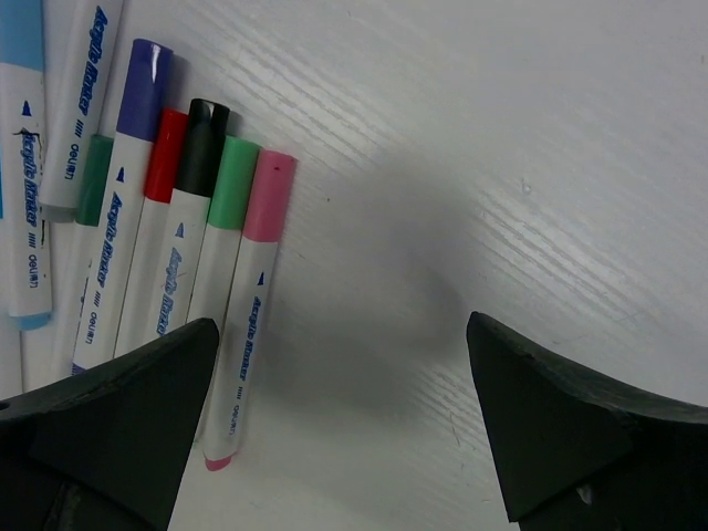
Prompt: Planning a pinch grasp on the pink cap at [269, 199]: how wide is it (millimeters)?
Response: 12 mm

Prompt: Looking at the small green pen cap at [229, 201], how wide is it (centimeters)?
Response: 1.1 cm

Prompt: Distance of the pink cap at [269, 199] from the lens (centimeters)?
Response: 14.5 cm

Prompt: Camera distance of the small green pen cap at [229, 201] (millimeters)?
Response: 145 mm

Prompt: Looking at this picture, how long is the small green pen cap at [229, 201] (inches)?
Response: 1.2 in

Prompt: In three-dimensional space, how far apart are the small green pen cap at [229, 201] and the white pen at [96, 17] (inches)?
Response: 2.8 in

